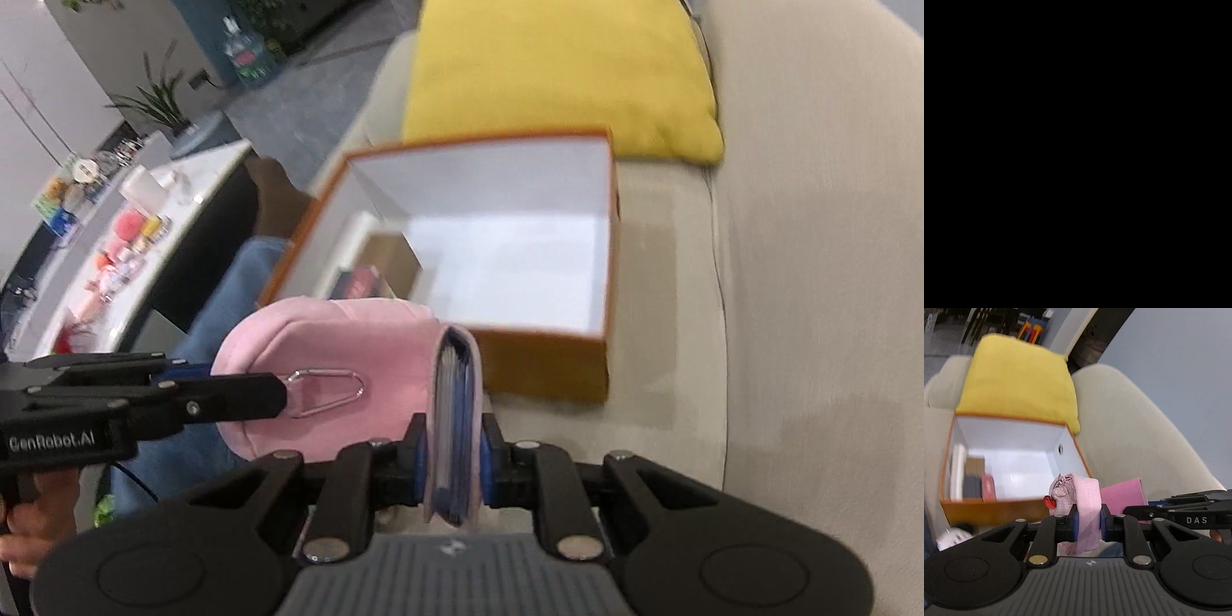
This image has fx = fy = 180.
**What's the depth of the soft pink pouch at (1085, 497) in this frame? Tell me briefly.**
Roughly 5.5 inches from the viewpoint.

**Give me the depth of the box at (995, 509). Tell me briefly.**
Maybe 10.5 inches.

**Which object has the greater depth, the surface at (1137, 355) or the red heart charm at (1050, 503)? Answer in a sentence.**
The surface at (1137, 355) is farther.

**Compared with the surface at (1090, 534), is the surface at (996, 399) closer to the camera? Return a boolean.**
false

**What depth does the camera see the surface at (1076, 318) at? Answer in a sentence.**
It's about 59.2 inches away.

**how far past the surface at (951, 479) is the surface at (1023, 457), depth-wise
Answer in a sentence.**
The surface at (1023, 457) is farther by 7.8 inches.

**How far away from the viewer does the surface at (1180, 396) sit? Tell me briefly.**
Somewhere near 24.5 inches.

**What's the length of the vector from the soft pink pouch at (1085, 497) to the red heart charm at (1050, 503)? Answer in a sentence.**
I'd say 1.7 inches.

